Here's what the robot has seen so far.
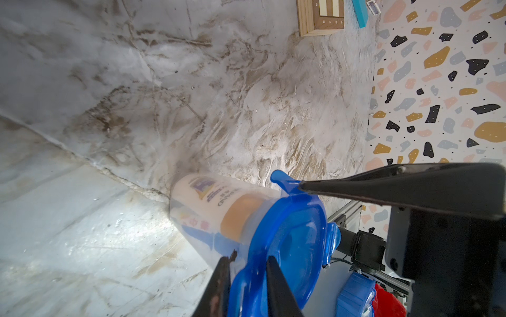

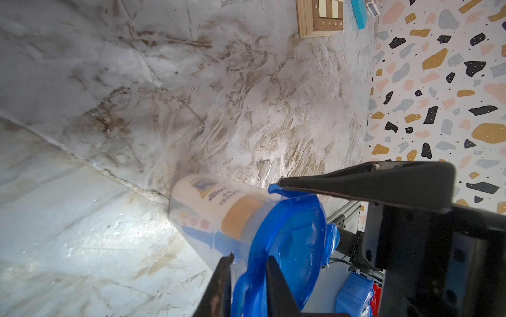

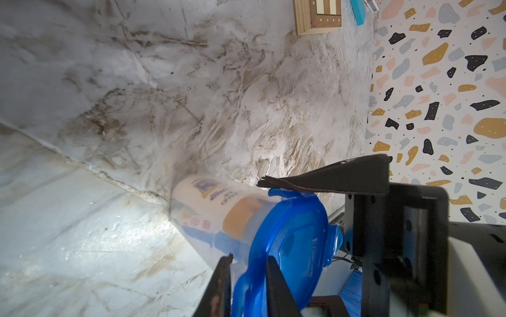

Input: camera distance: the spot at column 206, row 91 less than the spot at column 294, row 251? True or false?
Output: False.
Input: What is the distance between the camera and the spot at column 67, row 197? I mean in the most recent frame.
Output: 14.3 centimetres.
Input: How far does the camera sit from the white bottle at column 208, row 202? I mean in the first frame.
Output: 14.6 centimetres.
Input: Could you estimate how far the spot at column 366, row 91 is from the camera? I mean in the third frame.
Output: 60.8 centimetres.
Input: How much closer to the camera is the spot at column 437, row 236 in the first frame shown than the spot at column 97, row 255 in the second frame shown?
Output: 5.0 centimetres.
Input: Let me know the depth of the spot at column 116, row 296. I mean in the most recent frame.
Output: 17.6 centimetres.
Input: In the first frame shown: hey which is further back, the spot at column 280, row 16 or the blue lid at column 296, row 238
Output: The spot at column 280, row 16.
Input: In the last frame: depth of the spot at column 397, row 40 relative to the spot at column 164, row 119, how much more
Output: 42.7 centimetres.
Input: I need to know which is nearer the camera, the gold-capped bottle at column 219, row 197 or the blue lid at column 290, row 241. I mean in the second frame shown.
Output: The blue lid.
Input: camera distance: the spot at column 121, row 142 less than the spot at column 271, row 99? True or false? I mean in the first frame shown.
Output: True.
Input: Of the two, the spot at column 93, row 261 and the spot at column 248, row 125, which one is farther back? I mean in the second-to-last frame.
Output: The spot at column 248, row 125.
